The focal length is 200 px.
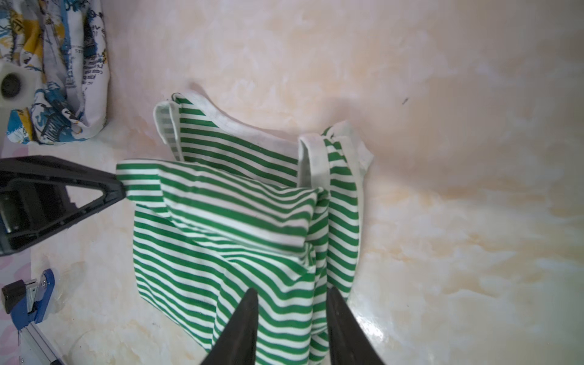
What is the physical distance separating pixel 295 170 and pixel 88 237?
38.9 cm

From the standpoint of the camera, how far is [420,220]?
139mm

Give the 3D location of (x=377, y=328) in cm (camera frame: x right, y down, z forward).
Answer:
(6.6, 10.4, 15.5)

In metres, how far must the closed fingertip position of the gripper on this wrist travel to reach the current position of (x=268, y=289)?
0.06

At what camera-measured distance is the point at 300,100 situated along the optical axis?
0.17 m

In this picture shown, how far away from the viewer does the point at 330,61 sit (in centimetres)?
15.6

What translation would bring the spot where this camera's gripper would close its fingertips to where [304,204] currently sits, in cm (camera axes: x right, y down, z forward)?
(1.0, -3.7, 3.6)

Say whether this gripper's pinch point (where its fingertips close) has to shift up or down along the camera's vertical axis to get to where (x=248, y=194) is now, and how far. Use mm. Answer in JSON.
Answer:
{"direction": "up", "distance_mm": 42}

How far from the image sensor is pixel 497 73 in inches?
4.64

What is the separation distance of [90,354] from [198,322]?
351mm

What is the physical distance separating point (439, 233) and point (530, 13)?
12.4 cm

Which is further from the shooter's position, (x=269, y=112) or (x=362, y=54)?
(x=269, y=112)

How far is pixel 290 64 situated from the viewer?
16.9 centimetres

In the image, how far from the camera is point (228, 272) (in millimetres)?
167

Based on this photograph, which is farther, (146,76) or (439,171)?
(146,76)

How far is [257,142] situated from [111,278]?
1.075ft

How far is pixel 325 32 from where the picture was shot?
0.16 meters

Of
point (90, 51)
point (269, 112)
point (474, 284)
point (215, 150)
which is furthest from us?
point (90, 51)

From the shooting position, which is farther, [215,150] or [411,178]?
[215,150]

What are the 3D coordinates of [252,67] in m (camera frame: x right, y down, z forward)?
(-0.034, -0.097, 0.185)

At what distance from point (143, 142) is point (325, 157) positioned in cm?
24.6

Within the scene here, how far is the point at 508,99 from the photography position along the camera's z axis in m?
0.12

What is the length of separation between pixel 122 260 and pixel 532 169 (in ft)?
1.45

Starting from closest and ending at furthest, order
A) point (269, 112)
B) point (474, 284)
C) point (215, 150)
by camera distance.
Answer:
point (474, 284)
point (269, 112)
point (215, 150)

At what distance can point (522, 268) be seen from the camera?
4.69 inches

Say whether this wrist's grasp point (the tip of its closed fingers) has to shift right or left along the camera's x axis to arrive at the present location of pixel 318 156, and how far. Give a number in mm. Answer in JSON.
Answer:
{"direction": "right", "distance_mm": 19}

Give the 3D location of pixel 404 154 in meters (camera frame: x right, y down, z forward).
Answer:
(0.078, -0.017, 0.140)
